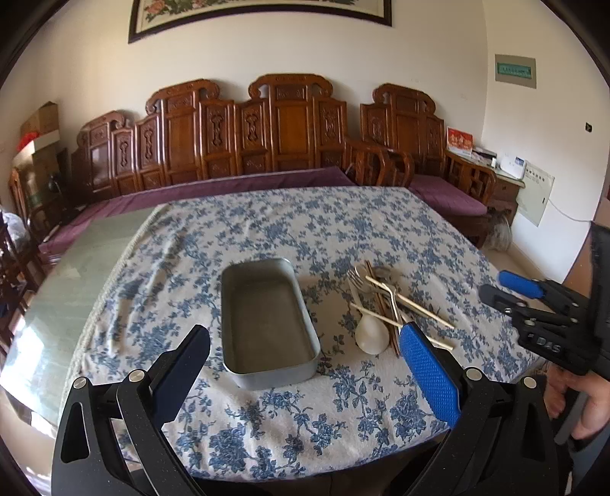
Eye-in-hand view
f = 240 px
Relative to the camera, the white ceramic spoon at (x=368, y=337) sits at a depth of 32 cm.
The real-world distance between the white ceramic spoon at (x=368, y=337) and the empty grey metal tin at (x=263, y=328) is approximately 16 cm.
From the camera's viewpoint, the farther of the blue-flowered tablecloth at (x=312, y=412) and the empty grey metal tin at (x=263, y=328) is the empty grey metal tin.
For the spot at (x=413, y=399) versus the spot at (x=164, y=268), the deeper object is the spot at (x=164, y=268).
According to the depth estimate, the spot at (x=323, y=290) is 43 cm from the camera.
